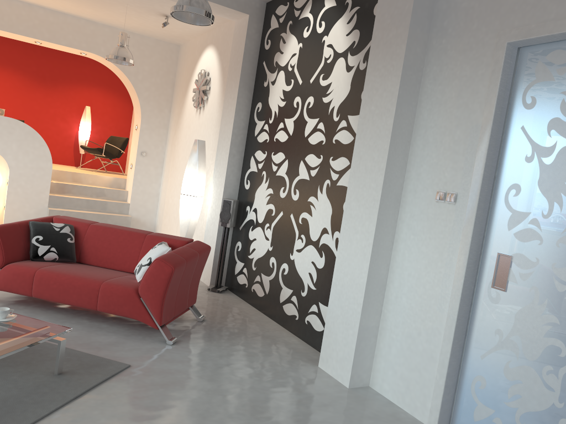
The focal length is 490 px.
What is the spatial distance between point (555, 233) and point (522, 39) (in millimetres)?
1146

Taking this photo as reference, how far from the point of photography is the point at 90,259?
4.65 m

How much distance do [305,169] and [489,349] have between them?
243 centimetres

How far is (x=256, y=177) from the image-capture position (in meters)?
5.67

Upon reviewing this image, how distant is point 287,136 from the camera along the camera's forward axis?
514 centimetres

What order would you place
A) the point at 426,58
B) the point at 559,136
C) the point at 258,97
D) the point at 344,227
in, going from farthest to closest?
the point at 258,97, the point at 344,227, the point at 426,58, the point at 559,136

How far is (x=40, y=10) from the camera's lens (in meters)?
7.58

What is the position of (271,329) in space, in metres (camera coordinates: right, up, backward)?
(-0.11, -1.13, -4.73)

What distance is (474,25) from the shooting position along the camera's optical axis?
3.20m

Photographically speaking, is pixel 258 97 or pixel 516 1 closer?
pixel 516 1

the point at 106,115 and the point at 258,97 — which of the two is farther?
the point at 106,115

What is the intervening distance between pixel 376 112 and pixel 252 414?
7.43ft

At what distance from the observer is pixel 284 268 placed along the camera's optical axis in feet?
16.2

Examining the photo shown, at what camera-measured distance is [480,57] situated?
3.13 meters

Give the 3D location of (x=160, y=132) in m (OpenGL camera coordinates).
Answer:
(-2.19, 1.42, -8.75)

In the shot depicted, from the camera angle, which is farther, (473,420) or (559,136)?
(473,420)

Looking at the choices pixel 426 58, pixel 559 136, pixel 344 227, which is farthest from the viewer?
pixel 344 227

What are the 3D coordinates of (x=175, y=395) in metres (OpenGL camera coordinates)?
(-0.68, -1.16, -3.09)

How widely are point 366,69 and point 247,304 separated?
284cm

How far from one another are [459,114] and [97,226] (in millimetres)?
3431

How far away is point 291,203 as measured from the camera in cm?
494

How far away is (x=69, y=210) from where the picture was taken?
8.08 meters

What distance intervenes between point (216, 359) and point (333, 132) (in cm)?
220
